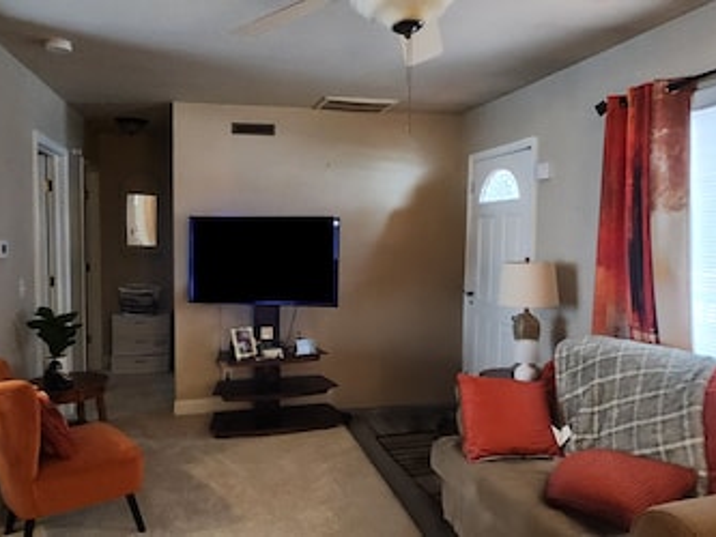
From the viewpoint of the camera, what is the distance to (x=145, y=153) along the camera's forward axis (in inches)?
222

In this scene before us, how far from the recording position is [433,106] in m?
4.36

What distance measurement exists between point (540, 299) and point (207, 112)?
8.60 ft

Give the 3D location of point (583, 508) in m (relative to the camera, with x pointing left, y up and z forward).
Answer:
(-0.75, -0.80, 1.99)

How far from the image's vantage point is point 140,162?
5646mm

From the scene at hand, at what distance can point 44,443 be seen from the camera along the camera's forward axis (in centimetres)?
242

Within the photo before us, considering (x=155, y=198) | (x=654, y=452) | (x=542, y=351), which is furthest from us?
(x=155, y=198)

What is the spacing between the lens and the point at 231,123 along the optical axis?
418 centimetres

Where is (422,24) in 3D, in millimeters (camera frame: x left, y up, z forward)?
(-191, 738, 1761)

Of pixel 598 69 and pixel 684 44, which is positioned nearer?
pixel 684 44

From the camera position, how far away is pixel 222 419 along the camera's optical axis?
4.02m

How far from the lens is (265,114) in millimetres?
4239

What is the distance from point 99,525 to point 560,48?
129 inches

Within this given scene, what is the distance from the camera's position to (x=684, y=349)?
2.51 metres

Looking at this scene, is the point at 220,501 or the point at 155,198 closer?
the point at 220,501

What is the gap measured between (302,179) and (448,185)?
118 centimetres

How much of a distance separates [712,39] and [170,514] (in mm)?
3207

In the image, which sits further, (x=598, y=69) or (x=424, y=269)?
(x=424, y=269)

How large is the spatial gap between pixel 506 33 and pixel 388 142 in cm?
177

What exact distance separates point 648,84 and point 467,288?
2.14 metres

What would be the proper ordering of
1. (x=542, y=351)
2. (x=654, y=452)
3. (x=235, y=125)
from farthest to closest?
(x=235, y=125) > (x=542, y=351) > (x=654, y=452)

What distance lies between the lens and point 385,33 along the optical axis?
274cm

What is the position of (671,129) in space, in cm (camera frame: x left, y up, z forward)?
(-133, 59, 255)
